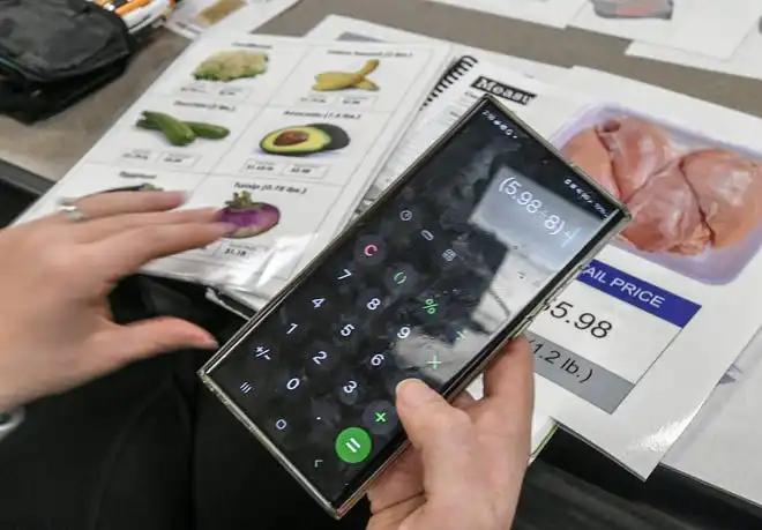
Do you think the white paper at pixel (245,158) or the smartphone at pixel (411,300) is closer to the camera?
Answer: smartphone
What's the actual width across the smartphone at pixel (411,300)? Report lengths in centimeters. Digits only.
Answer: 9.1
